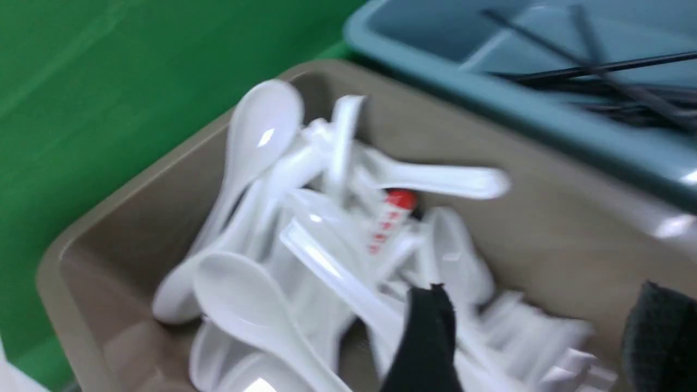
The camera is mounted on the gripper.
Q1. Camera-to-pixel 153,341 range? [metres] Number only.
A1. 0.299

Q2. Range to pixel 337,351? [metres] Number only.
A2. 0.277

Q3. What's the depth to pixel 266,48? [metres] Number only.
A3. 0.339

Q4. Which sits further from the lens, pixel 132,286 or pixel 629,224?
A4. pixel 132,286

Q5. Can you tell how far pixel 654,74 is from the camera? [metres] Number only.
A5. 0.375

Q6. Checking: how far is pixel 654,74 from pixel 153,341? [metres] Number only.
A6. 0.401

